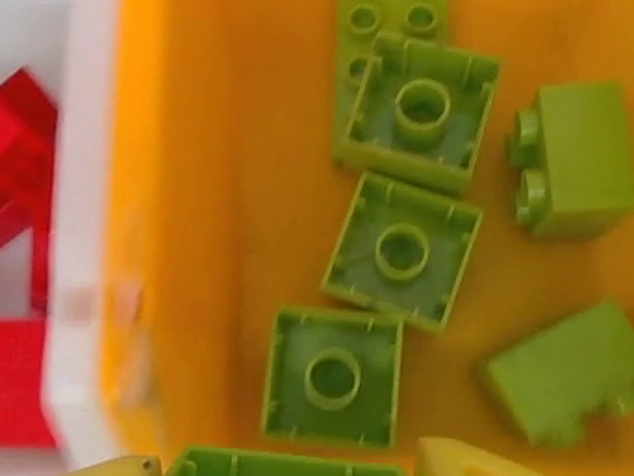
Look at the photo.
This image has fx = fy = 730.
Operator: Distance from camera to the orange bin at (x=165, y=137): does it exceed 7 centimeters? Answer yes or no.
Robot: Yes
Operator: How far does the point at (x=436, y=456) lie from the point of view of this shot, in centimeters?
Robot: It's 8.7 centimeters away.
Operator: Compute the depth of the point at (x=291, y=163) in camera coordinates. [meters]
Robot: The camera is 0.212 meters from the point at (x=291, y=163).
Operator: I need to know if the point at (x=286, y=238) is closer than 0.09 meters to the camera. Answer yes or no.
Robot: No
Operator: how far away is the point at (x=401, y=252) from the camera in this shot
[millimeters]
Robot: About 185 millimeters from the camera.
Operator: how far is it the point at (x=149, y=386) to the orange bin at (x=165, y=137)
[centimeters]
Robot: About 4.8 centimeters, straight-line.
